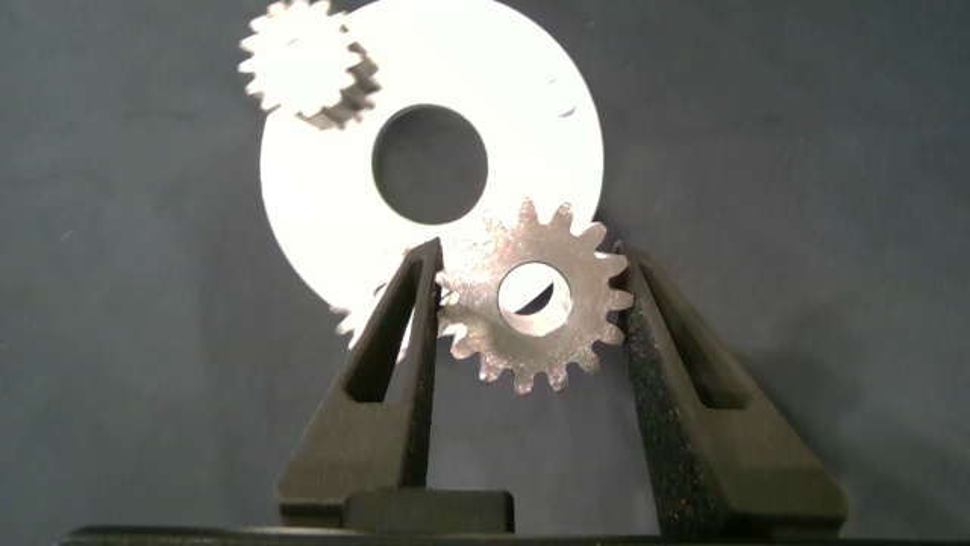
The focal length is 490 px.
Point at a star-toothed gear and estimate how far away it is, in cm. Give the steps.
Location: (526, 343)
Opposite edges: (453, 343), (614, 255)
Size in the image = sqrt((614 - 453)^2 + (343 - 255)^2) = 183 px
True size: about 3.9 cm
Depth = focal length * true size / size in the image = 490 * 3.9 / 183 = 10.4 cm
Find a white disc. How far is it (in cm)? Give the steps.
Location: (470, 59)
Opposite edges: (262, 192), (580, 78)
Size in the image = sqrt((580 - 262)^2 + (192 - 78)^2) = 338 px
True size: about 14.0 cm
Depth = focal length * true size / size in the image = 490 * 14.0 / 338 = 20.3 cm
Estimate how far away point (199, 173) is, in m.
0.21
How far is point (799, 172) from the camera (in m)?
0.20
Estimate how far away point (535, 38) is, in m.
0.20
